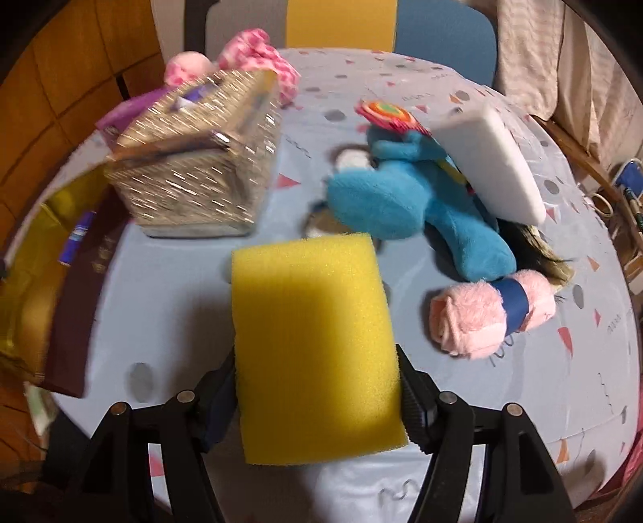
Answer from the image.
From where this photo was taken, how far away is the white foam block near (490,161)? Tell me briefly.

Roughly 11.9 cm from the viewpoint.

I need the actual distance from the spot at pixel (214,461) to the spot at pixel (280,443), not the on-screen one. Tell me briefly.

Best guess: 8.1 cm.

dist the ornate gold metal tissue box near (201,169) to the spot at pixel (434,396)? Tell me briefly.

Approximately 16.8 cm.

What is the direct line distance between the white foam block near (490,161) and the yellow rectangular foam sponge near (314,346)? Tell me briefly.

Just about 15.8 cm.

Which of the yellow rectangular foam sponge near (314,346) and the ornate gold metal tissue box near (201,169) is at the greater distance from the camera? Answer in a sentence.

The farther one is the ornate gold metal tissue box.

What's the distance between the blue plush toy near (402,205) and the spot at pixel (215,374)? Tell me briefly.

12.5 cm

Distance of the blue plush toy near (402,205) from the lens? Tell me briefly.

Approximately 12.9 cm.

